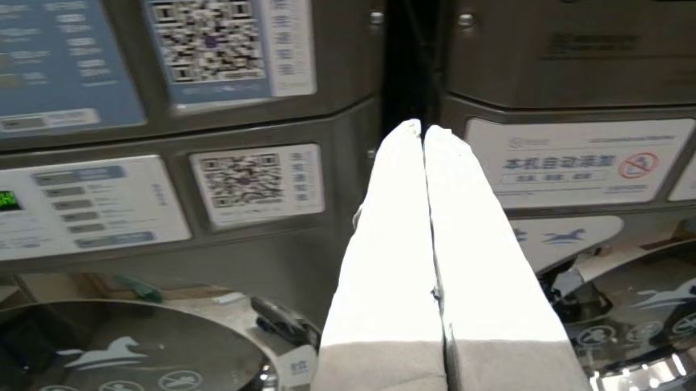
range to the washer door near (670, 307) (centimeters): 72.1
foreground pick, the spot at pixel (668, 43) vs the spot at pixel (695, 143): spot at pixel (668, 43)
estimated depth of the spot at pixel (584, 250) (centimeters): 56.2
farther target (the spot at pixel (658, 224), the spot at pixel (27, 112)): spot at pixel (658, 224)
the spot at pixel (540, 154) depth value (centimeters): 44.9
the spot at pixel (319, 260) camera depth (centimeters): 55.8
